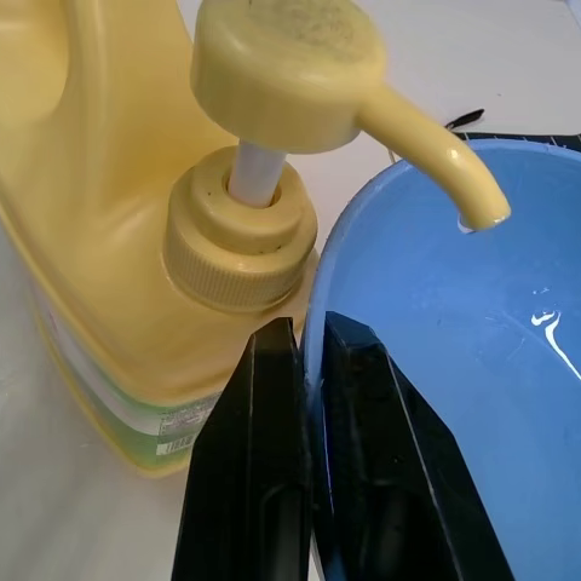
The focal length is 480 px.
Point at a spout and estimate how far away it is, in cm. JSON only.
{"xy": [390, 118], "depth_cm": 6.6}
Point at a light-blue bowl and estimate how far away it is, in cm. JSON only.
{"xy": [531, 327], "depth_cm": 15.3}
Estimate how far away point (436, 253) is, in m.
0.134
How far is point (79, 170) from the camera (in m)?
0.116
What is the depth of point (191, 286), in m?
0.110
